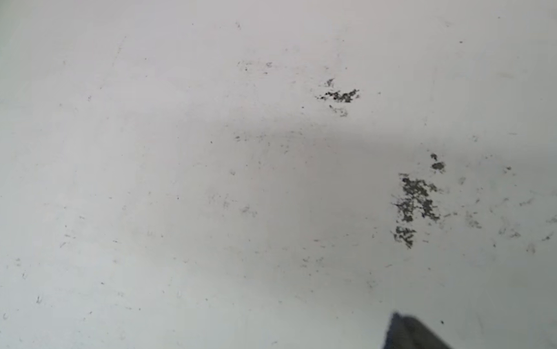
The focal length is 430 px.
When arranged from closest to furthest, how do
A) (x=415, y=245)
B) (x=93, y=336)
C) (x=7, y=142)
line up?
1. (x=93, y=336)
2. (x=415, y=245)
3. (x=7, y=142)

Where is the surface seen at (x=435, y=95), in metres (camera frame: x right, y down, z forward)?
(0.112, -0.059, 0.358)

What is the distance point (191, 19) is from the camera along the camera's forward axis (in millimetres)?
398

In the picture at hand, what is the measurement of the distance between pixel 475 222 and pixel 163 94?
235mm

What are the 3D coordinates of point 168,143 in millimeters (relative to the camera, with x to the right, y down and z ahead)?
(-88, -23, 338)

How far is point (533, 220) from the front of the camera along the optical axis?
31.7 cm

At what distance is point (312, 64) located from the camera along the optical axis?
372 millimetres

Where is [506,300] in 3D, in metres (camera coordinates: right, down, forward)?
(0.120, 0.060, 0.296)

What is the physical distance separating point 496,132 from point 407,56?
0.080 meters

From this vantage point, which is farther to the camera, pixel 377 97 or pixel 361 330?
pixel 377 97

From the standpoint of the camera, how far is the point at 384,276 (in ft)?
0.979

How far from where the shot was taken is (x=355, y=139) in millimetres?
340

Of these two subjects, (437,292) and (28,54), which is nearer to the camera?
(437,292)

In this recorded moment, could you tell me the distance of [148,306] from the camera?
11.18 inches

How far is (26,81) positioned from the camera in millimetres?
366

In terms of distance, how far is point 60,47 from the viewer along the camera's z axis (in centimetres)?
38.4

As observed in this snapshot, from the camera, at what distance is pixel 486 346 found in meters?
0.285

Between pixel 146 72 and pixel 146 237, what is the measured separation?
5.66 inches

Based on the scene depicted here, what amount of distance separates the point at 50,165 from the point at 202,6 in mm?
201

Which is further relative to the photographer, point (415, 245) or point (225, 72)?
point (225, 72)

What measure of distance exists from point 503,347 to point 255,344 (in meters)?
0.130

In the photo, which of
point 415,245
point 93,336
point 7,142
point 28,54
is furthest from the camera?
point 28,54

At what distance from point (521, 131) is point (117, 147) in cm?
29.0
